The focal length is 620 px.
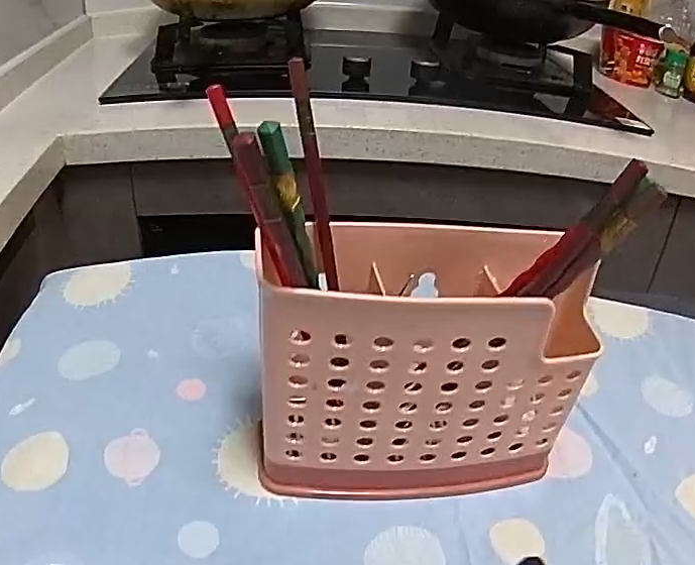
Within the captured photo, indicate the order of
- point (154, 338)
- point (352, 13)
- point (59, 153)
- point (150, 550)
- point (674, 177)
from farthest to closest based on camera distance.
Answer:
point (352, 13) → point (674, 177) → point (59, 153) → point (154, 338) → point (150, 550)

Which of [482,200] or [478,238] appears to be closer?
[478,238]

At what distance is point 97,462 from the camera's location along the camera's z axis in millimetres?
345

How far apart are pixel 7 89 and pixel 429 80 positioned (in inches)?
22.80

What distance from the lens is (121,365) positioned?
418 millimetres

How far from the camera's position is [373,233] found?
324mm

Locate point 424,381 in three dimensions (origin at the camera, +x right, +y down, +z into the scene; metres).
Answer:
(0.038, 0.048, 0.301)

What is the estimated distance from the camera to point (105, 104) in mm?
741

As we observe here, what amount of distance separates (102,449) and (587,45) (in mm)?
1220

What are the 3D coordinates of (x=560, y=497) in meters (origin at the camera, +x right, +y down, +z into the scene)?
(0.137, 0.130, 0.359)

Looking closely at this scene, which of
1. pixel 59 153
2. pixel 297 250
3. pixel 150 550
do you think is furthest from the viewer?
pixel 59 153

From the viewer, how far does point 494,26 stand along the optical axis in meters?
0.875

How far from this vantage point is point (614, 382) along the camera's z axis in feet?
1.487

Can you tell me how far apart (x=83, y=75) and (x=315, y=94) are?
385mm

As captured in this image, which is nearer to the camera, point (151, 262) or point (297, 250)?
point (297, 250)

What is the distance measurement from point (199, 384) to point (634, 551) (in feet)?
1.007

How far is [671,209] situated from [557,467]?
1.806ft

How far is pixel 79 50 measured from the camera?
1023mm

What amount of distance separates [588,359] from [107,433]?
11.50 inches

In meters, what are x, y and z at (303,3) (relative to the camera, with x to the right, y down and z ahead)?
(-0.056, -0.417, 0.855)

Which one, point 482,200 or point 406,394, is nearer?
point 406,394

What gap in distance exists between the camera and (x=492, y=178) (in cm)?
74.0

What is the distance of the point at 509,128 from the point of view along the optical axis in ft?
2.410
